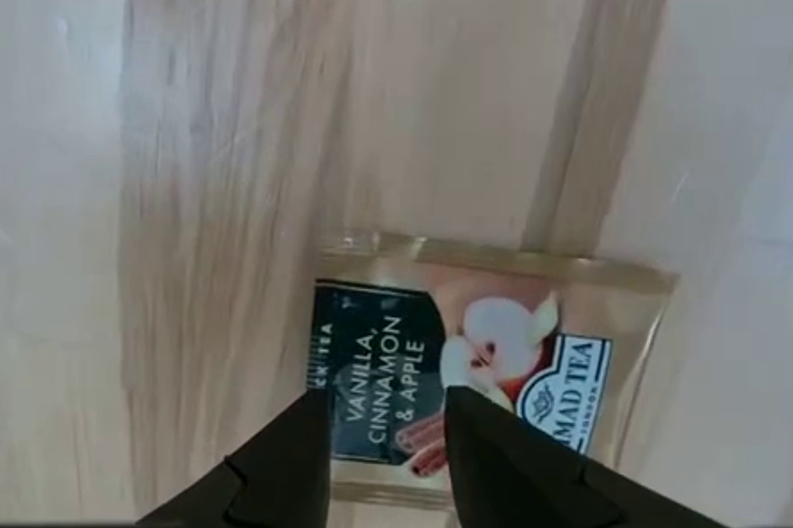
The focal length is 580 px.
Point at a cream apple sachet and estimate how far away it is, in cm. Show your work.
Position in the image: (515, 325)
Opposite edges: (311, 360), (633, 397)
Size in pixels = √((633 − 311)² + (397 − 360)²) = 324 px
Real size ≈ 7.7 cm
Depth = focal length × real size ÷ size in pixels = 580 × 7.7 ÷ 324 = 13.8 cm
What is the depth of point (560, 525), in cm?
6.2
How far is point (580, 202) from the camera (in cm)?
12.3
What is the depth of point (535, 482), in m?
0.068
